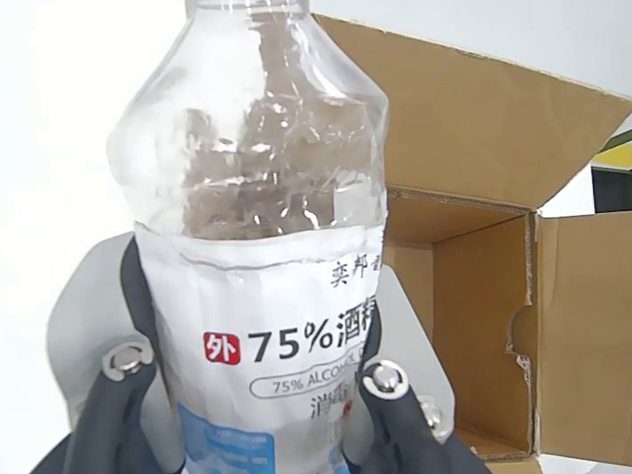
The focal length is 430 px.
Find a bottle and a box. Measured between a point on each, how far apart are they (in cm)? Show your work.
Bottle: pixel (256, 175), depth ≈ 7.9 cm
Box: pixel (472, 325), depth ≈ 47.1 cm
Difference across the image ≈ 24.9 cm
Depth difference = 47.1 − 7.9 = 39.2 cm
Straight-line distance = √(difference across the image² + depth difference²) = √(24.9² + 39.2²) = 46.4 cm
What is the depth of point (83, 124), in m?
0.471
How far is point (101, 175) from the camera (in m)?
0.470
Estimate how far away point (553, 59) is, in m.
1.512
